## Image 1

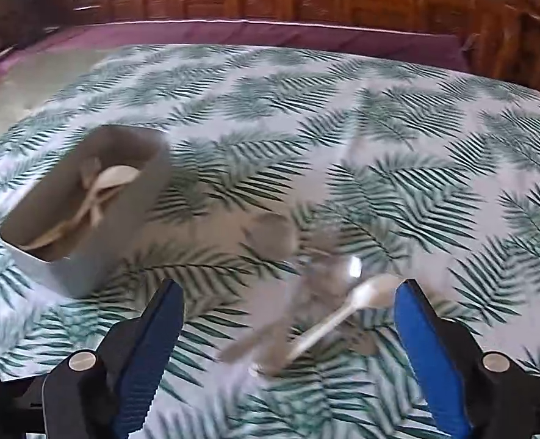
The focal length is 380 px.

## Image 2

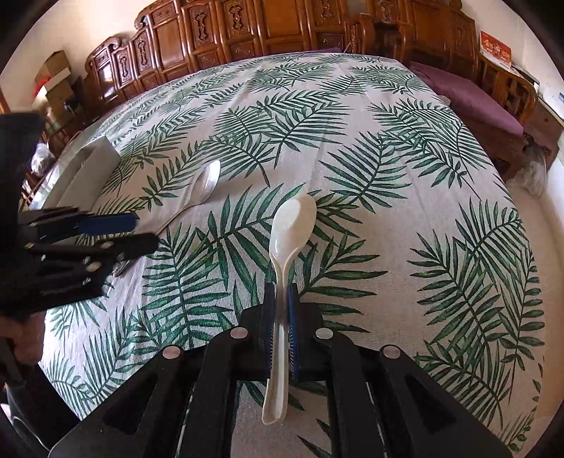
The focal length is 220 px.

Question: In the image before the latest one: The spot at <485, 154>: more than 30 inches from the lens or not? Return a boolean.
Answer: False

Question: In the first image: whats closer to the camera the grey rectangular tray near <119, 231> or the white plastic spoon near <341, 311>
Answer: The white plastic spoon

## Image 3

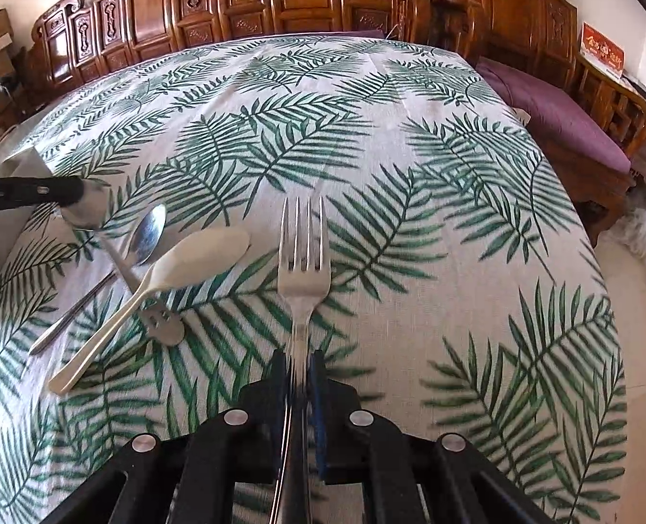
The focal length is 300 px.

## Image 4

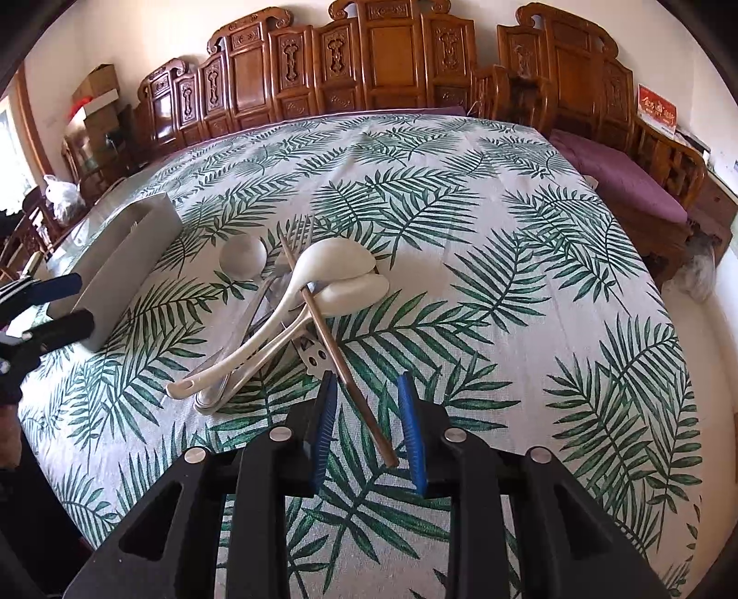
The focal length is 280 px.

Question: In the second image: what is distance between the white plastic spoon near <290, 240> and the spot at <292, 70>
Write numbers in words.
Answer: Sixteen inches

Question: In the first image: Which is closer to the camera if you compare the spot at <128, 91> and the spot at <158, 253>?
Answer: The spot at <158, 253>

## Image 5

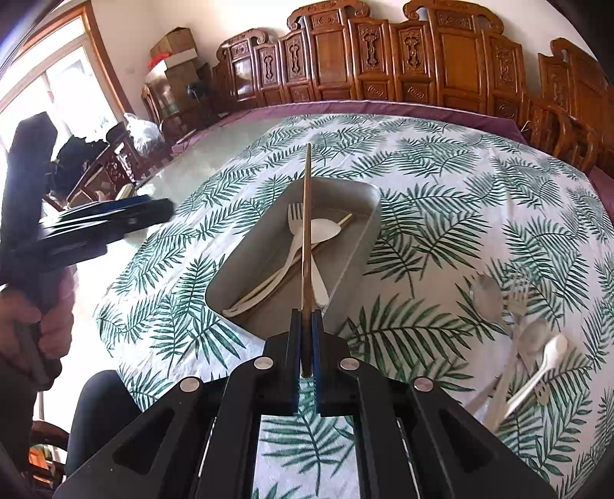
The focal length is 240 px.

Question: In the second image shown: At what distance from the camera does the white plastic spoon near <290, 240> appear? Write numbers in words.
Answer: Five inches

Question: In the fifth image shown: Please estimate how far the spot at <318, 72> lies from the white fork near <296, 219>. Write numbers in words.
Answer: Fifty-one inches

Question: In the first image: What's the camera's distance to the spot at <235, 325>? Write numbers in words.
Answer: Twelve inches

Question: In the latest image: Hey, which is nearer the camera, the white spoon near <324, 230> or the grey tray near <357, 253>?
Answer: The grey tray

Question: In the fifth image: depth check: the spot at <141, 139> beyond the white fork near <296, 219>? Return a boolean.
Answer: True

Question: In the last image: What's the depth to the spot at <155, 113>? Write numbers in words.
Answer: Fifty-three inches

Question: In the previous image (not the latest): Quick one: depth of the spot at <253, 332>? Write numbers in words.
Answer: Seven inches

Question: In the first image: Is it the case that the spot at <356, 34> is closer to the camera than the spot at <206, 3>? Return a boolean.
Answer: True

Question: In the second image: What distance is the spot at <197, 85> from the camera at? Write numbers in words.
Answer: Sixteen inches

